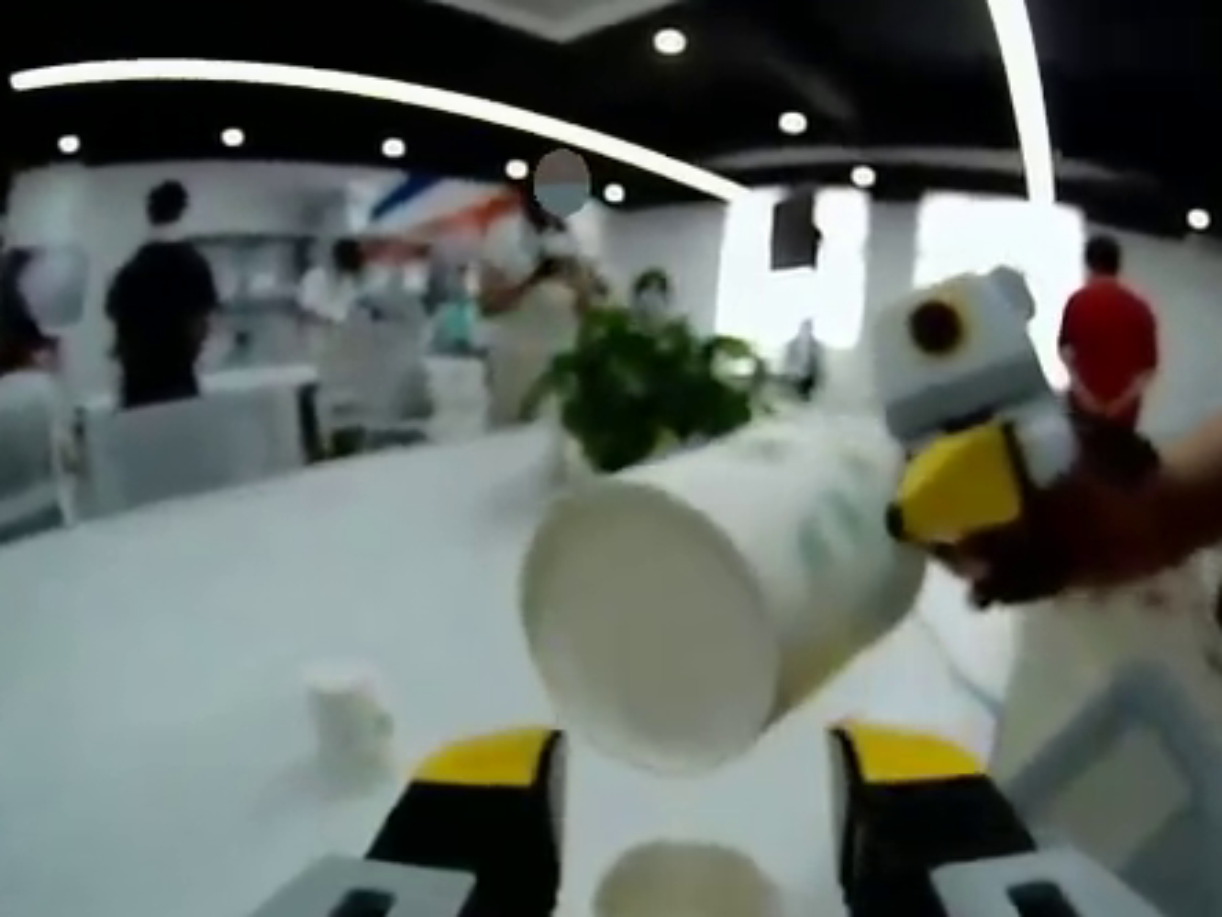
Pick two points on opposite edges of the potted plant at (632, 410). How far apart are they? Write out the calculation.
Actual size ≈ 26.1 cm
Opposite edges: (587, 463), (699, 335)
Apparent size = sqrt((699 - 587)^2 + (463 - 335)^2) = 170 px
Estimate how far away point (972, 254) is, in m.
4.62
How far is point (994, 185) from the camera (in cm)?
434.6
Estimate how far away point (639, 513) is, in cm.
10.3
